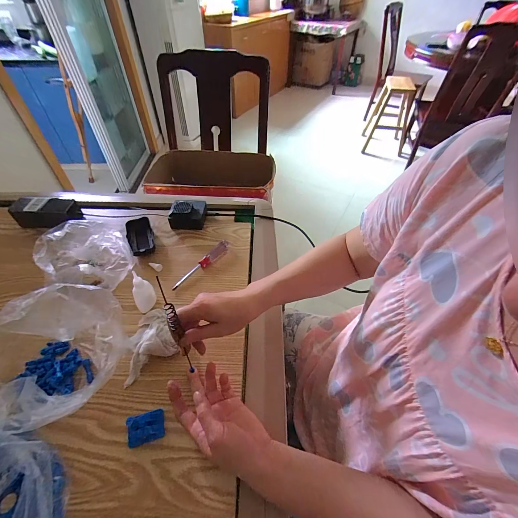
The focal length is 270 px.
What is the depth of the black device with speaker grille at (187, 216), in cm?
63.0
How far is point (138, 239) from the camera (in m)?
0.574
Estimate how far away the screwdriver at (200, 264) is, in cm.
54.3
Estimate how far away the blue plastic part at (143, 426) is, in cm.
35.0
